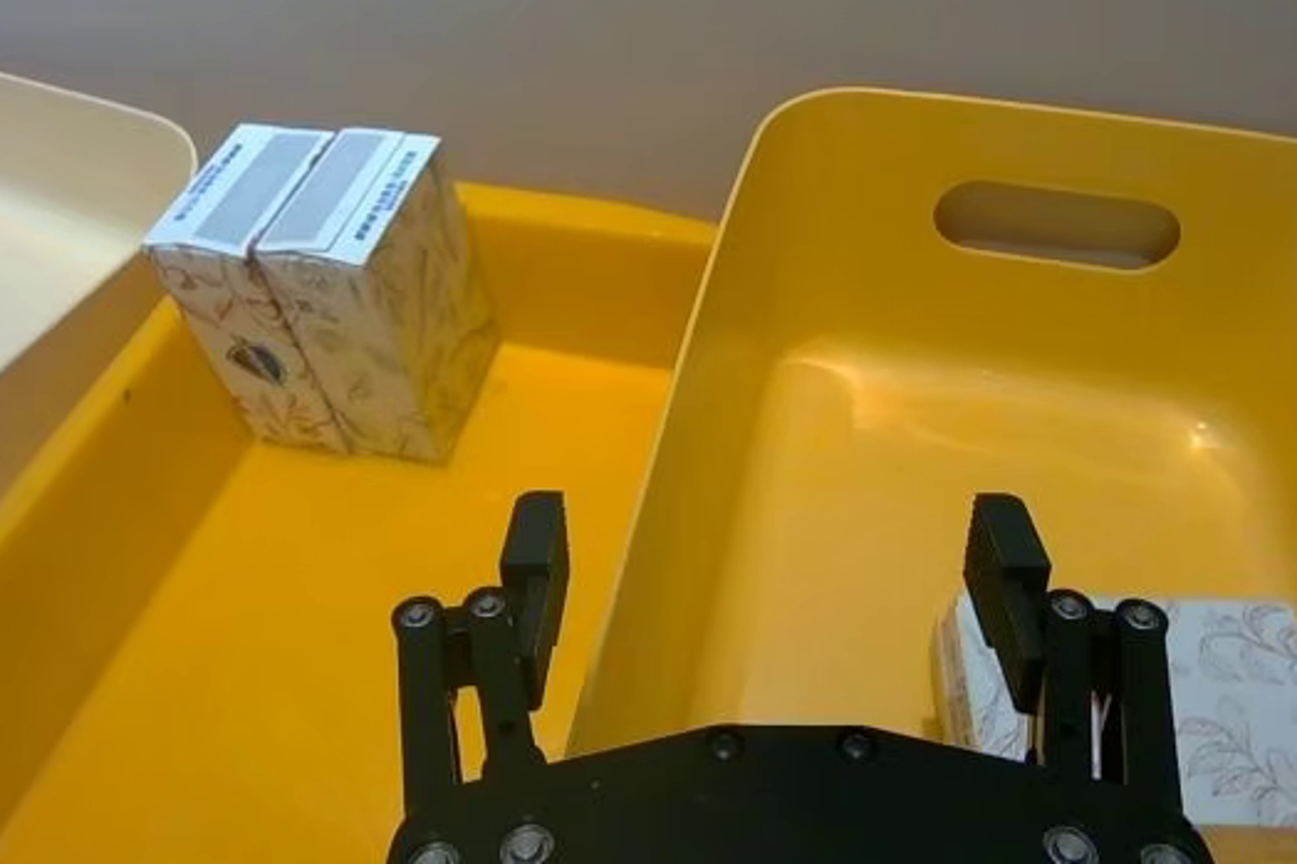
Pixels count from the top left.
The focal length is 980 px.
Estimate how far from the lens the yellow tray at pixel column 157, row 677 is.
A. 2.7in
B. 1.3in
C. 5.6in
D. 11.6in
D
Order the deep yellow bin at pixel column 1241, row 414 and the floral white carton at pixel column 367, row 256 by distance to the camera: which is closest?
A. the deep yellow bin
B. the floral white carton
B
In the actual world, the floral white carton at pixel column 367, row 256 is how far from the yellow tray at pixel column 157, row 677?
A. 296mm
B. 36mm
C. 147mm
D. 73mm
C
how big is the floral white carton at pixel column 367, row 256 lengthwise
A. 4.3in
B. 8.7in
A
